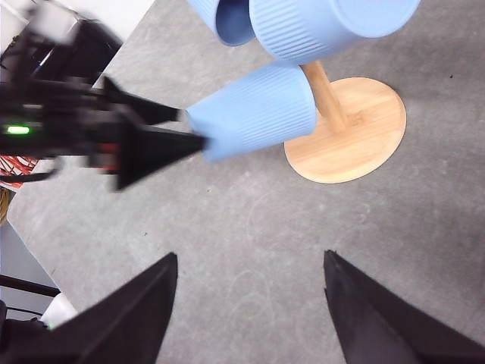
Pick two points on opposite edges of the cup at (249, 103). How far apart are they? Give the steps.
Real size ≈ 6.7 cm
Endpoints: (241, 78), (263, 147)
Size in the image = √((263 - 241)² + (147 - 78)²) = 72 px
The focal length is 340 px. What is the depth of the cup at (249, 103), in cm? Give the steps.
Distance = focal length × real size / size in the image = 340 × 6.7 / 72 = 31.6 cm
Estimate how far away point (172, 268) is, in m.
0.12
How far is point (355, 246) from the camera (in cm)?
35.9
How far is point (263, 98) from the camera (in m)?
0.30
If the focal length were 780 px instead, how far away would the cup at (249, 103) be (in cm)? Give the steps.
Distance = focal length × real size / size in the image = 780 × 6.7 / 72 = 72.6 cm
